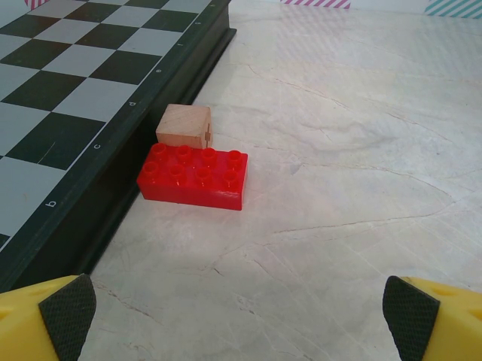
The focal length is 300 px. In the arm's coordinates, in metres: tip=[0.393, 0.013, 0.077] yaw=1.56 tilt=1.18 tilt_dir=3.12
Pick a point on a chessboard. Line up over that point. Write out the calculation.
Chessboard: at (76, 90)
Spot straight below the gripper: (237, 341)
Gap right in the picture ≈ -0.108 m
Gap up in the picture ≈ 0.142 m
Picture right, in the arm's axes = (cos(yaw), sin(yaw)) = (cos(1.56), sin(1.56)) = (0.011, 1.000)
Picture up, in the arm's axes = (-sin(yaw), cos(yaw)) = (-1.000, 0.011)
Move = gap right · picture right + gap up · picture up = -0.108 · (0.011, 1.000) + 0.142 · (-1.000, 0.011) = (-0.143, -0.106) m
Target = tip + move = (0.393, 0.013) + (-0.143, -0.106) = (0.250, -0.093) m
Length of the move = √((-0.143)² + (-0.106)²) = 0.178 m
Lined up already (within 0.02 m)? 0.178 ≥ 0.02, so no
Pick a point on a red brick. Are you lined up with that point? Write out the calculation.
Red brick: at (193, 175)
Spot straight below the gripper: (237, 341)
Gap right in the picture ≈ -0.025 m
Gap up in the picture ≈ 0.087 m
Picture right, in the arm's axes = (cos(yaw), sin(yaw)) = (cos(1.56), sin(1.56)) = (0.011, 1.000)
Picture up, in the arm's axes = (-sin(yaw), cos(yaw)) = (-1.000, 0.011)
Move = gap right · picture right + gap up · picture up = -0.025 · (0.011, 1.000) + 0.087 · (-1.000, 0.011) = (-0.087, -0.024) m
Target = tip + move = (0.393, 0.013) + (-0.087, -0.024) = (0.306, -0.011) m
Length of the move = √((-0.087)² + (-0.024)²) = 0.090 m
Lined up (within 0.02 m)? 0.090 ≥ 0.02, so no
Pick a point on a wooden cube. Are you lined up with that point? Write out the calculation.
Wooden cube: at (184, 126)
Spot straight below the gripper: (237, 341)
Gap right in the picture ≈ -0.033 m
Gap up in the picture ≈ 0.117 m
Picture right, in the arm's axes = (cos(yaw), sin(yaw)) = (cos(1.56), sin(1.56)) = (0.011, 1.000)
Picture up, in the arm's axes = (-sin(yaw), cos(yaw)) = (-1.000, 0.011)
Move = gap right · picture right + gap up · picture up = -0.033 · (0.011, 1.000) + 0.117 · (-1.000, 0.011) = (-0.117, -0.032) m
Target = tip + move = (0.393, 0.013) + (-0.117, -0.032) = (0.276, -0.019) m
Length of the move = √((-0.117)² + (-0.032)²) = 0.121 m
Lined up (within 0.02 m)? 0.121 ≥ 0.02, so no
